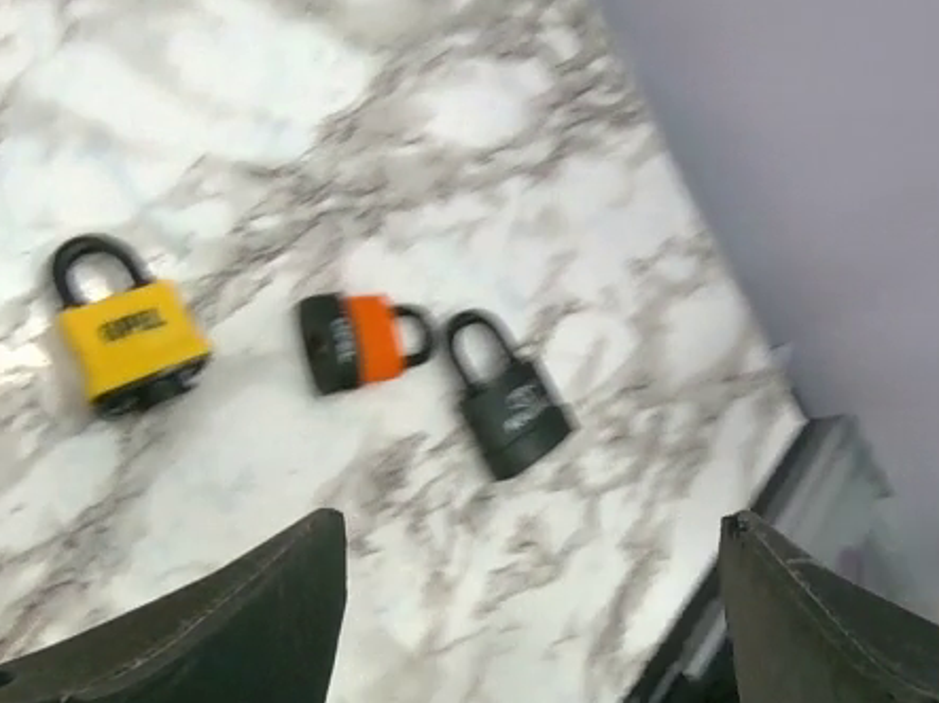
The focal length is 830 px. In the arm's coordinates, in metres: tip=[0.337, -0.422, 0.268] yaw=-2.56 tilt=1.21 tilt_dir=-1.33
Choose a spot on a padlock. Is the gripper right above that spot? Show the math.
Padlock: at (136, 341)
Spot straight below the gripper: (135, 566)
Gap right in the image ≈ -0.016 m
Gap up in the image ≈ 0.083 m
Image right, in the arm's axes = (cos(yaw), sin(yaw)) = (cos(-2.56), sin(-2.56)) = (-0.836, -0.549)
Image up, in the arm's axes = (-sin(yaw), cos(yaw)) = (0.549, -0.836)
Move = gap right × image right + gap up × image up = -0.016 × (-0.836, -0.549) + 0.083 × (0.549, -0.836) = (0.059, -0.061) m
New position = tip + move = (0.337, -0.422) + (0.059, -0.061) = (0.396, -0.483) m
Distance to move = √(0.059² + (-0.061)²) = 0.085 m
Lined up (within 0.02 m)? 0.085 ≥ 0.02, so no
